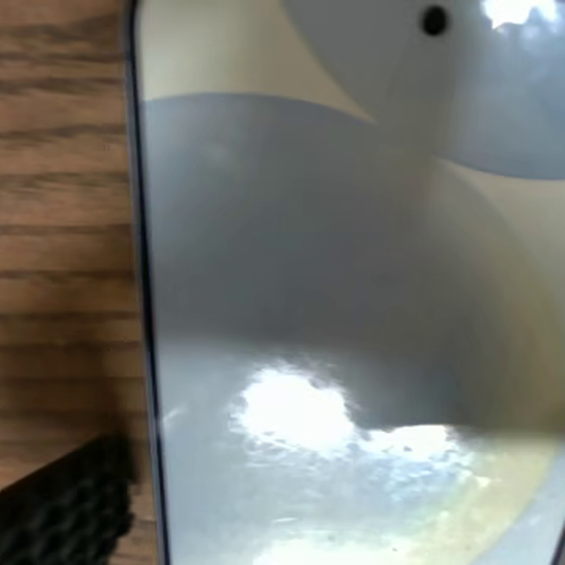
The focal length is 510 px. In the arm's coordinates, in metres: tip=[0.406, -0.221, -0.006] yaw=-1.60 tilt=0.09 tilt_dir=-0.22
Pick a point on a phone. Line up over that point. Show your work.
Phone: at (416, 283)
Spot straight below the gripper: (349, 463)
Gap right in the image ≈ 0.010 m
Gap up in the image ≈ 0.038 m
Image right, in the arm's axes = (cos(yaw), sin(yaw)) = (cos(-1.60), sin(-1.60)) = (-0.029, -1.000)
Image up, in the arm's axes = (-sin(yaw), cos(yaw)) = (1.000, -0.029)
Move = gap right * image right + gap up * image up = 0.010 * (-0.029, -1.000) + 0.038 * (1.000, -0.029) = (0.038, -0.011) m
Goal = tip + move = (0.406, -0.221) + (0.038, -0.011) = (0.444, -0.232) m
Distance to move = sqrt(0.038^2 + (-0.011)^2) = 0.040 m
Lined up to begin with (within 0.02 m)? 0.040 >= 0.02, so no
